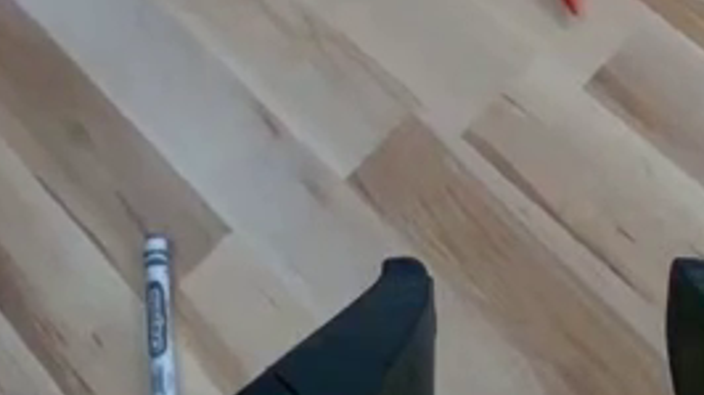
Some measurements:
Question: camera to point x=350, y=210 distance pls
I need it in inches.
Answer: Seen from the camera, point x=350, y=210 lies at a depth of 13.4 in.

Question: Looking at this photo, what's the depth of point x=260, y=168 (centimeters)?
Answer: The estimated depth of point x=260, y=168 from the camera is 35.4 cm.

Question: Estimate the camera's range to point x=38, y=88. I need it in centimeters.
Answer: The estimated depth of point x=38, y=88 from the camera is 39.3 cm.

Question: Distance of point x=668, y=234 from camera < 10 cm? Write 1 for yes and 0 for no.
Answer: 0

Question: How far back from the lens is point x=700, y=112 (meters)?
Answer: From the lens, point x=700, y=112 is about 0.312 m away.

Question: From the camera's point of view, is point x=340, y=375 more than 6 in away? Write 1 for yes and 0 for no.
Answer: 0

